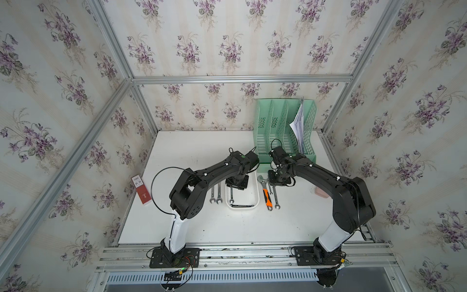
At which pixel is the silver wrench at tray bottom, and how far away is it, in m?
(233, 205), 0.892 m
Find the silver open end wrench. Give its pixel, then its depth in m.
(277, 205), 0.893 m
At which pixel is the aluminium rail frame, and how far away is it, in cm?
(218, 262), 74.1 cm
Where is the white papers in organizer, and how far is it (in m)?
(297, 124), 0.883 m
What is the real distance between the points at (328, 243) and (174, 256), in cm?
54.3
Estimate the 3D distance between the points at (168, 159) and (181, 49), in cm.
60.8
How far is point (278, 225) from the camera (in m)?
0.842
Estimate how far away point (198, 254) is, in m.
0.749
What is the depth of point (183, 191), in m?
0.543
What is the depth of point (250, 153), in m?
0.775
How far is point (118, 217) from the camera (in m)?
0.870
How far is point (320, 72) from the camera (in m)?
0.977
